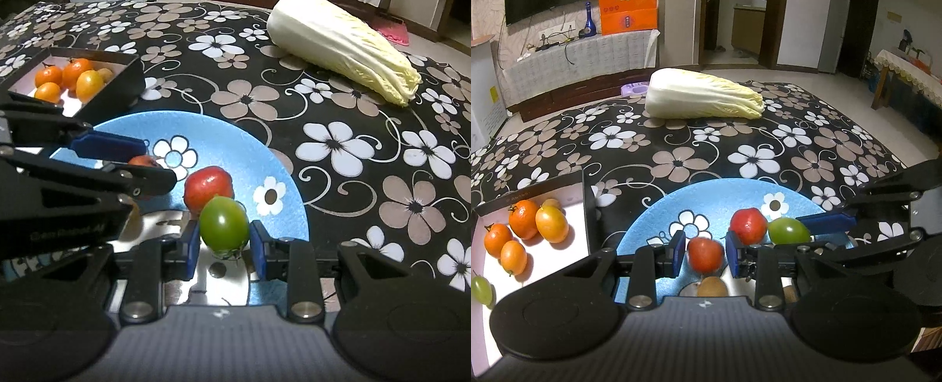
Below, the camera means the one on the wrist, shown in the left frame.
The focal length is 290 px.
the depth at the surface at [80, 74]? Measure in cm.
around 26.0 centimeters
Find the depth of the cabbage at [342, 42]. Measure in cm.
around 27.8 centimeters
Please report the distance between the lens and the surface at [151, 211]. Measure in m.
around 0.208 meters
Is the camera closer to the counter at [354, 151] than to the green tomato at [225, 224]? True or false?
false
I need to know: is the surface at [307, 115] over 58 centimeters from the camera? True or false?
false
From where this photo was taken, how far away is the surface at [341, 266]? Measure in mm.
around 84 millimeters
